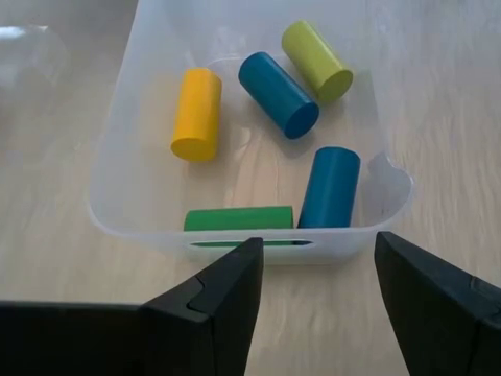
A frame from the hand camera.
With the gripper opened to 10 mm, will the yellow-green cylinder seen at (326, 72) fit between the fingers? No
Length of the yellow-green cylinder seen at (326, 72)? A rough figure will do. 65 mm
